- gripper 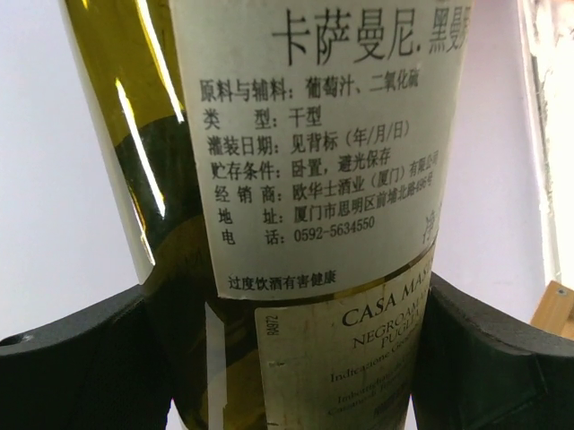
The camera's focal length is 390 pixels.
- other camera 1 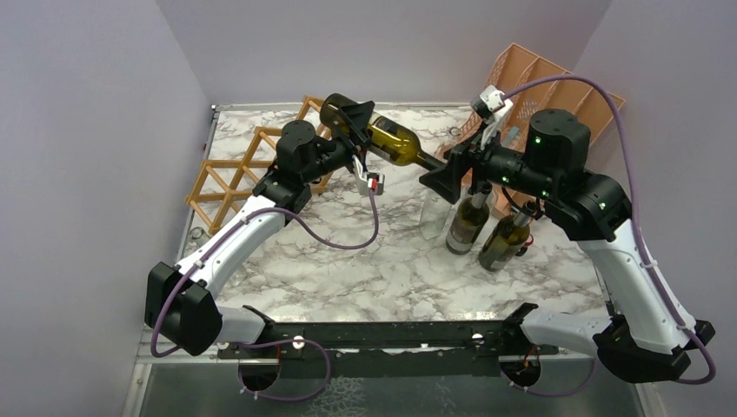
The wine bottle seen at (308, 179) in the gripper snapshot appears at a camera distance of 61 mm.
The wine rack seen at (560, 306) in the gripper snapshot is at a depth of 269 mm.
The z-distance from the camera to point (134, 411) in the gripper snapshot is 99 mm.
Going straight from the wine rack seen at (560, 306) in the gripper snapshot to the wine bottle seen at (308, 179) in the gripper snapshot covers 297 mm.
